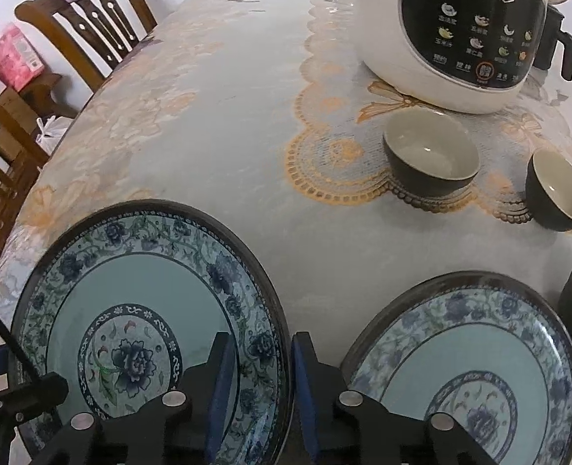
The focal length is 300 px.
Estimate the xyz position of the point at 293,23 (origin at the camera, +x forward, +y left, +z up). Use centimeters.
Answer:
(31.8, -1.4, 26.5)

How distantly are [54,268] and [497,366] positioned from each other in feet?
0.825

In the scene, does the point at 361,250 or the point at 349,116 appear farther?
the point at 349,116

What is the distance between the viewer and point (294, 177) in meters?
0.184

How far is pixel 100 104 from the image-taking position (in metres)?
0.276

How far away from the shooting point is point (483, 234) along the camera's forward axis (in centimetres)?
15.4

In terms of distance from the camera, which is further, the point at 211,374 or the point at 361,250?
the point at 361,250

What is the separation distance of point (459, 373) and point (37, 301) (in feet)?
0.773

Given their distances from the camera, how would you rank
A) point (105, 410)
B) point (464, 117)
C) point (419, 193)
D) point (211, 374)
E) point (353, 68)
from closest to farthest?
point (211, 374), point (105, 410), point (419, 193), point (464, 117), point (353, 68)

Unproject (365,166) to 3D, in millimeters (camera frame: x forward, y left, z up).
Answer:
(184, -50, 42)

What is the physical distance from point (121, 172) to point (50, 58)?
1510 millimetres

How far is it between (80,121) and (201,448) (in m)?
0.345

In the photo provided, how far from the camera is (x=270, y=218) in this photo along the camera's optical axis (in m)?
0.171

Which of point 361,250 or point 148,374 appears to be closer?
point 148,374

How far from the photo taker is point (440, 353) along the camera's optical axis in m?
0.120

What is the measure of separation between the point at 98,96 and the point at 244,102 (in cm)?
20.7

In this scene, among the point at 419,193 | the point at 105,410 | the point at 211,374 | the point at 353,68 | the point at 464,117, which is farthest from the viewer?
the point at 353,68

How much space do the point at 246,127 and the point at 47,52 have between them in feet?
5.115

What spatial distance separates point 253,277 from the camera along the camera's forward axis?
12.4 centimetres

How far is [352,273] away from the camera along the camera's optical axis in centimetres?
15.0

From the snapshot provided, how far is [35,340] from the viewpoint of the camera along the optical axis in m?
0.128

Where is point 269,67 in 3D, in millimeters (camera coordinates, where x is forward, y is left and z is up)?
(258, 13, 156)

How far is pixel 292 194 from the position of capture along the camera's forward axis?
17.8 centimetres
